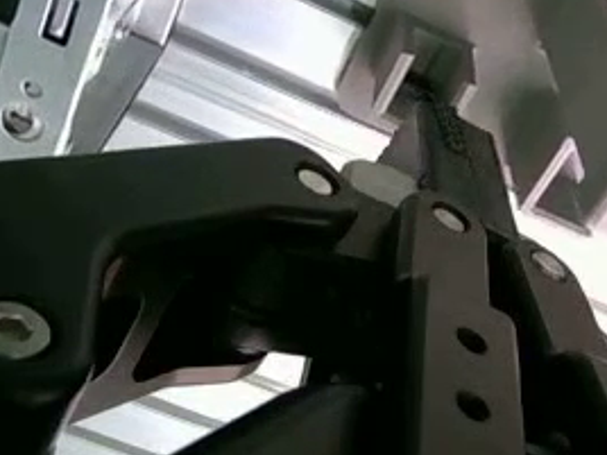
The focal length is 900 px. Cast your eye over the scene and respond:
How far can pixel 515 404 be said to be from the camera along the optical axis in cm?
8.9

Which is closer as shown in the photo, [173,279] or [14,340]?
[14,340]

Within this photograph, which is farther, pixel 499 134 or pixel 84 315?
pixel 499 134

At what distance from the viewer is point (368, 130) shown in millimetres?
383

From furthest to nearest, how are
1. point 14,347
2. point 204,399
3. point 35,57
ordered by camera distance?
point 204,399 → point 35,57 → point 14,347

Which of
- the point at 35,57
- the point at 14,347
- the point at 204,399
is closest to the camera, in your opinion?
the point at 14,347

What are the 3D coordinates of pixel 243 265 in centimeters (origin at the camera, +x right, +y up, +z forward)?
(-0.7, -0.5, 11.3)

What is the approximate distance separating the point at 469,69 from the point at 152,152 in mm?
240

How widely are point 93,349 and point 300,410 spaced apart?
0.067 ft

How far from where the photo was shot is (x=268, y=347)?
0.113 meters

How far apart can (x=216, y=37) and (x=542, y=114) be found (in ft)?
0.445

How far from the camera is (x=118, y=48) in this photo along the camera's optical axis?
33.9cm

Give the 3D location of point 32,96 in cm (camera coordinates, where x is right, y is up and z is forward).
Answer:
(-5.7, 2.8, 19.5)

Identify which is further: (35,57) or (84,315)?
(35,57)

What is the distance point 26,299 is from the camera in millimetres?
81

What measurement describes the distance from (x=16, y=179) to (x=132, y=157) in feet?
0.051

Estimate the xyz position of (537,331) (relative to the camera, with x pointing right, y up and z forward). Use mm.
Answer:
(30, -13, 113)

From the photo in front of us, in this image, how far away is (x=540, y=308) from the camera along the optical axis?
0.117m

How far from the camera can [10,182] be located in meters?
0.094

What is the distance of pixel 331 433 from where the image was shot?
0.283 feet

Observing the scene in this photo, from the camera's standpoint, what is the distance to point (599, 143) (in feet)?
0.817

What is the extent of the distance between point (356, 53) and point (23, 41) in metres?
0.192

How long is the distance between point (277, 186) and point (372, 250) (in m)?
0.015
